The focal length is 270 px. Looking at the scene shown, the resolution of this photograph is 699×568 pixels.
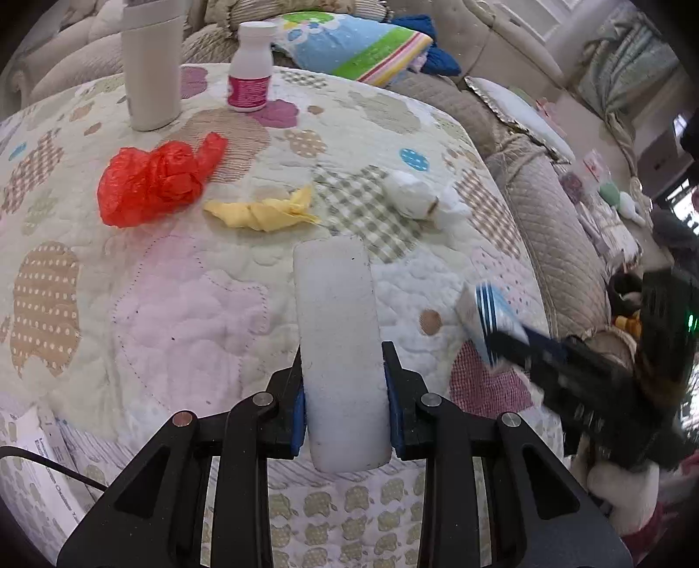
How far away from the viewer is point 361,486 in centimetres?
13.9

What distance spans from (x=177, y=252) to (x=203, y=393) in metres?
0.10

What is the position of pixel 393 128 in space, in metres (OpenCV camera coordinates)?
(0.064, -0.212, 0.316)

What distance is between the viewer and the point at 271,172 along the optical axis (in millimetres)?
216

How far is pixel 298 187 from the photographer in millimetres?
219

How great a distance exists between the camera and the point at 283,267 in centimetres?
18.5

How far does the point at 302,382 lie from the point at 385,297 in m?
0.12

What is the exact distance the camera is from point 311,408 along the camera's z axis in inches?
3.35

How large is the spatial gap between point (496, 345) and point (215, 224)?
216mm

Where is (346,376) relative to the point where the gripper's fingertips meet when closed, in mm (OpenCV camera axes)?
(0, -4, -42)

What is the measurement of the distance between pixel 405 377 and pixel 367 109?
0.36 m

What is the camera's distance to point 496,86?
1.02m

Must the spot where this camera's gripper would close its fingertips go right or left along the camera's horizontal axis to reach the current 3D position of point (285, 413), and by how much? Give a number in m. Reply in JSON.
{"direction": "left", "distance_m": 0.018}

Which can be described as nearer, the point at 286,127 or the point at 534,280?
the point at 286,127

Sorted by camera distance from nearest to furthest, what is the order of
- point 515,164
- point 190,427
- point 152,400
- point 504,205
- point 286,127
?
1. point 190,427
2. point 152,400
3. point 286,127
4. point 504,205
5. point 515,164

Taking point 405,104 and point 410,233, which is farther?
point 405,104

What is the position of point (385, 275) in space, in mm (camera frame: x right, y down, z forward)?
(31, -8, 210)

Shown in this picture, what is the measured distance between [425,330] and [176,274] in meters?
0.19

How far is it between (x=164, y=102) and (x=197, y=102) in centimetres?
6.0

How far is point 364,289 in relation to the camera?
9.7cm

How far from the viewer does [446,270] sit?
0.24 meters

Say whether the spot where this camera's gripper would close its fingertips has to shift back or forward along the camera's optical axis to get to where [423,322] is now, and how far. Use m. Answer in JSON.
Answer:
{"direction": "forward", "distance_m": 0.075}

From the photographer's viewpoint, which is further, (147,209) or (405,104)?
(405,104)

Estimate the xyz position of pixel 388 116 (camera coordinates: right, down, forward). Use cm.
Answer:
(6.1, -24.1, 32.8)

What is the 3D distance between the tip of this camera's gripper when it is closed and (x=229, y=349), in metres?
0.07

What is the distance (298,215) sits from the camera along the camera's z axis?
0.640ft

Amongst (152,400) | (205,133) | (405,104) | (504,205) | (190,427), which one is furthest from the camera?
(405,104)
